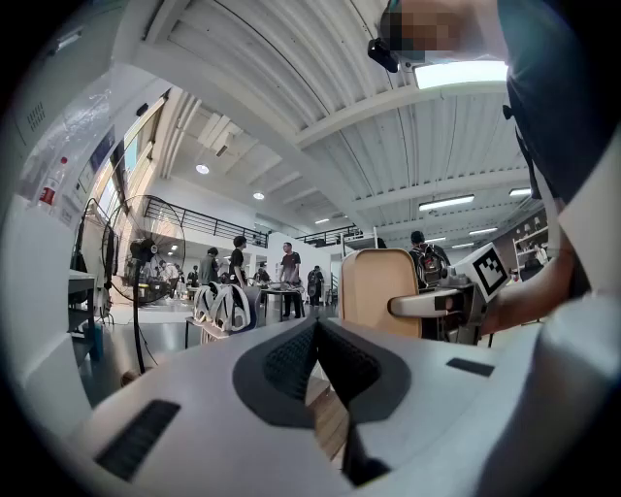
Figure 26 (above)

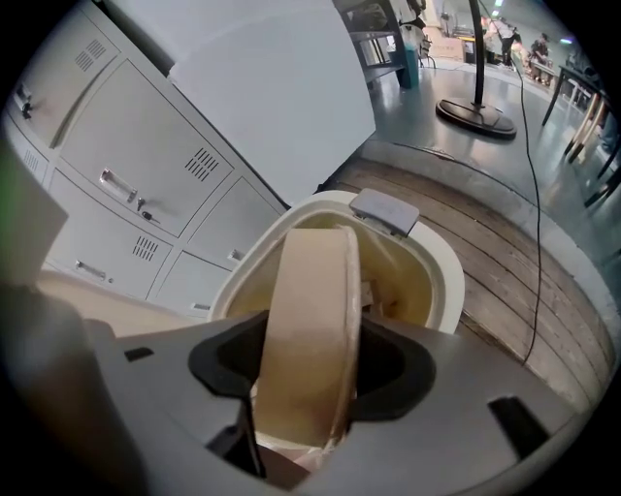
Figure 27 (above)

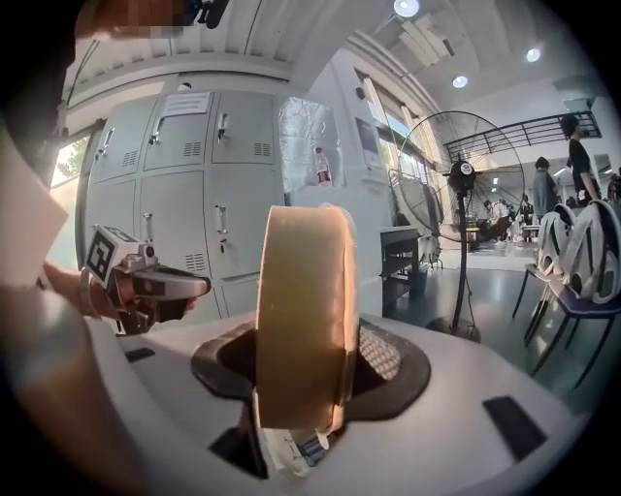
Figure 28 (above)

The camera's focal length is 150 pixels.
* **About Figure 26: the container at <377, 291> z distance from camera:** 0.20 m
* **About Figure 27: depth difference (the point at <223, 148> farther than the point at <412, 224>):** 0.20 m
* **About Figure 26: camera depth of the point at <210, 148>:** 3.78 m
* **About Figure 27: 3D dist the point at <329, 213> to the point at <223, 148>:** 0.36 m
